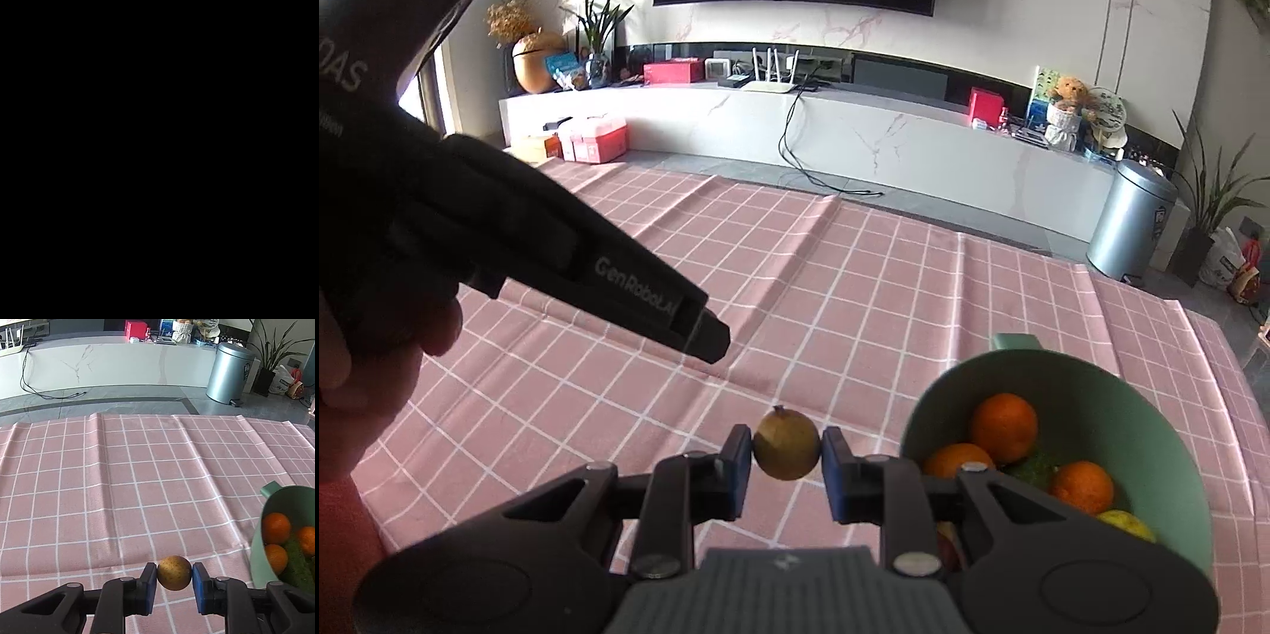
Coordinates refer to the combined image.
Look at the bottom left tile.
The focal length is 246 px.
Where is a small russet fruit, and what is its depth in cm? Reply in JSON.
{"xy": [174, 573], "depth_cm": 13.6}
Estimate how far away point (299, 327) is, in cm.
154.6
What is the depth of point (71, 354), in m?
1.17
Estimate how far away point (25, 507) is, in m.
0.30
